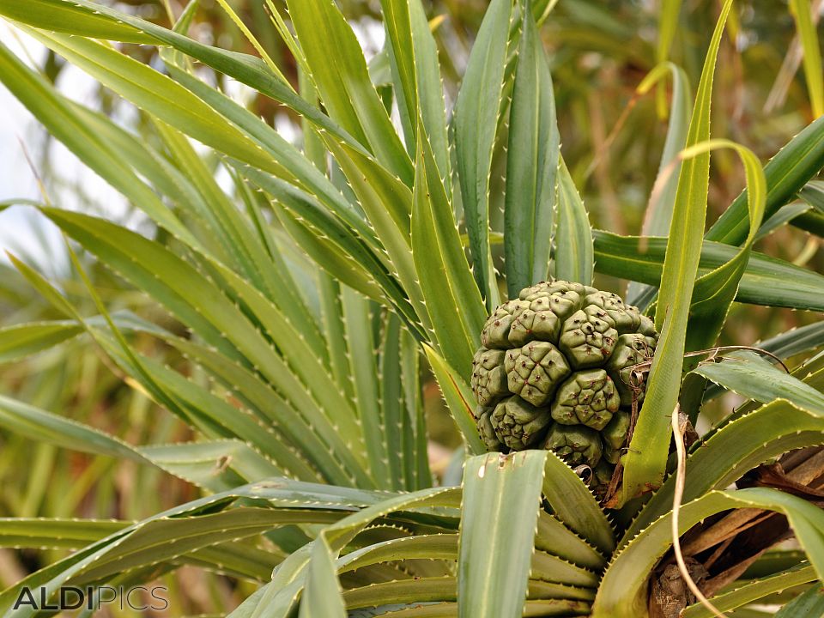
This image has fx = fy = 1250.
In the real world, how wide is the green pandanus fruit in m? Tell me briefly.
0.16 metres or so.
Along the viewing direction, how far away is the long blade-shaped leaf @ x=443, y=266 in m? Tell me briefly.
The long blade-shaped leaf @ x=443, y=266 sits about 1.23 metres away.
